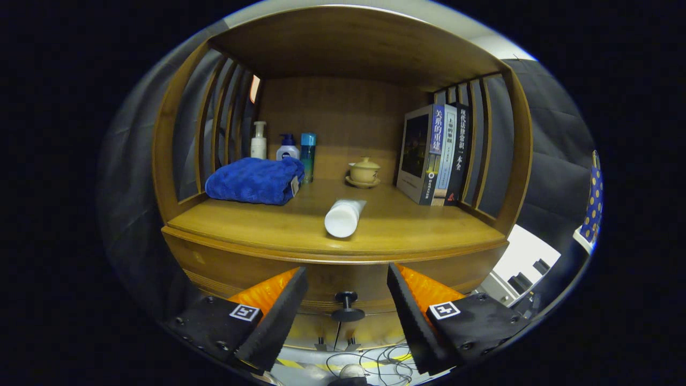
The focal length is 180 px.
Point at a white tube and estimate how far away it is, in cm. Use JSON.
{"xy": [343, 217], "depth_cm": 19.8}
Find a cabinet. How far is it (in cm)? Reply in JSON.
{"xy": [343, 279], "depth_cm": 17.9}
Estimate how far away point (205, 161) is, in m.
0.250
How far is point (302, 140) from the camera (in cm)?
42.6
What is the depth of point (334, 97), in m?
0.443
